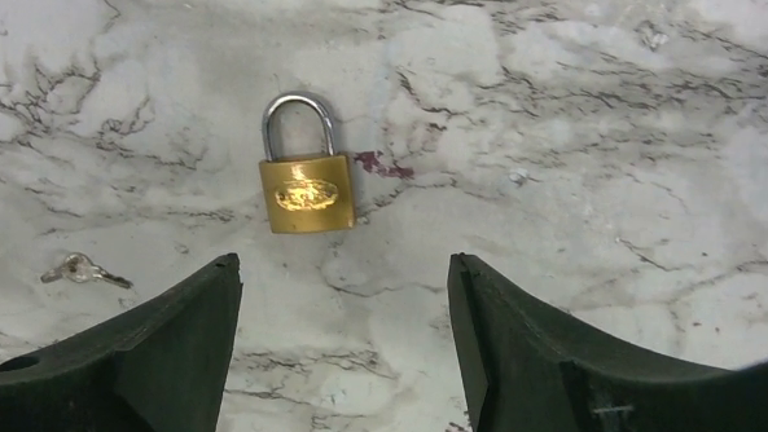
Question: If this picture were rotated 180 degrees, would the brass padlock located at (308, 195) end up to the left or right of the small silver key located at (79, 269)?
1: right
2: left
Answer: 2

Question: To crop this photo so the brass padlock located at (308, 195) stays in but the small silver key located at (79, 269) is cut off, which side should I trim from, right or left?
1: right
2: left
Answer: 2

